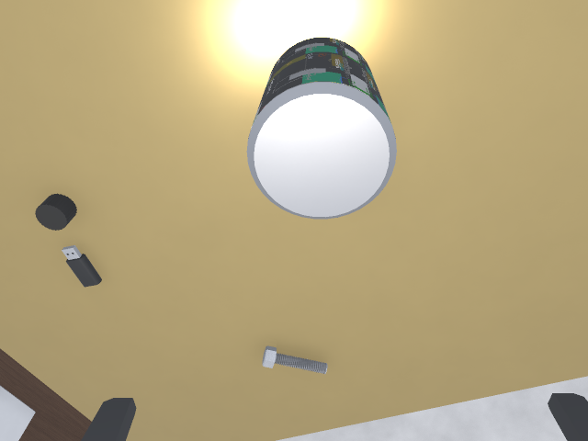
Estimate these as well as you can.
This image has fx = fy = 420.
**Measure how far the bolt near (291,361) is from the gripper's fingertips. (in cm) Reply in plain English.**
About 35.3 centimeters from the bolt near (291,361).

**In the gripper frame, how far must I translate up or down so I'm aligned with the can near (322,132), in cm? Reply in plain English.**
2.7 centimeters up relative to the gripper axis.

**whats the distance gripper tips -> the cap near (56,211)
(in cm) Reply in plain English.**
31.9 centimeters.

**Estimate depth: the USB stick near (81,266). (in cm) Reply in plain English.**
It's about 38.9 centimeters away.

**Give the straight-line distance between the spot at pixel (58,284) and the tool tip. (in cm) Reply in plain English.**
About 39.4 centimeters.

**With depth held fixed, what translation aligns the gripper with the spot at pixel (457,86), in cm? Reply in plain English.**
Move the gripper 10.1 centimeters to the right and 2.2 centimeters up.

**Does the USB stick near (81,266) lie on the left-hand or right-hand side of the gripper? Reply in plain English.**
Left for the USB stick near (81,266).

